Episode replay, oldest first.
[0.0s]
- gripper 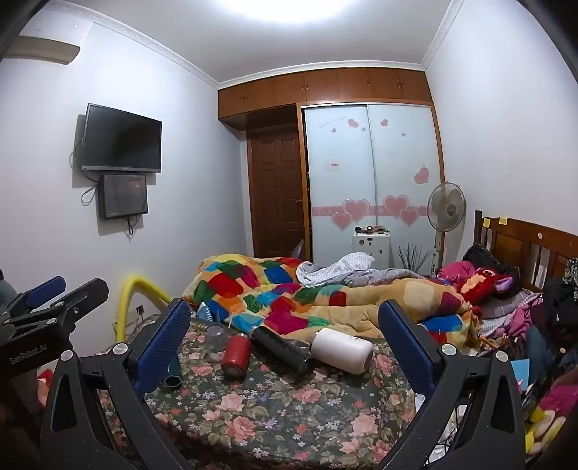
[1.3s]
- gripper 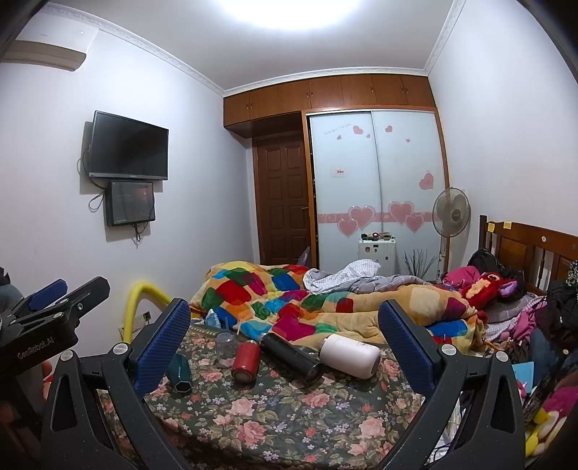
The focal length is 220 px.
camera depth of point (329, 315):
0.9 m
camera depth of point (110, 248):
1.1 m
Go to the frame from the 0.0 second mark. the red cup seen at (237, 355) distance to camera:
0.5 m
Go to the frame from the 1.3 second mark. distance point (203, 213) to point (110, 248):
1.1 m
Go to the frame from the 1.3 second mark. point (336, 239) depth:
2.3 m
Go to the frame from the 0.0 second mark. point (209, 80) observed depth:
2.1 m
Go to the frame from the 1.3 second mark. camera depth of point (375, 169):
2.1 m
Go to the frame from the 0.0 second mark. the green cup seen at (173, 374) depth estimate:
0.4 m
